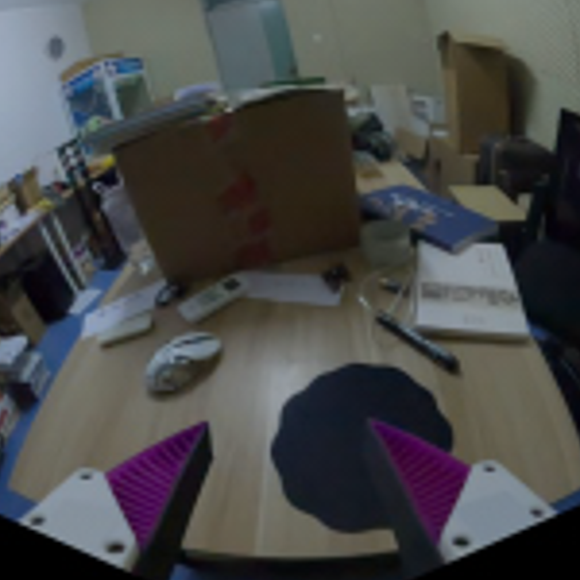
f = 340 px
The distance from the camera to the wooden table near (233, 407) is 41.0 centimeters.
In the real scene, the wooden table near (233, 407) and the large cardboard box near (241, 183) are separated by 37.3 centimeters, point to point.
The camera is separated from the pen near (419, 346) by 42.3 centimeters.
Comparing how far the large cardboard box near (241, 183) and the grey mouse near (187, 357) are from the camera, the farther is the large cardboard box.
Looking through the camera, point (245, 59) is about 303.0 centimeters away.
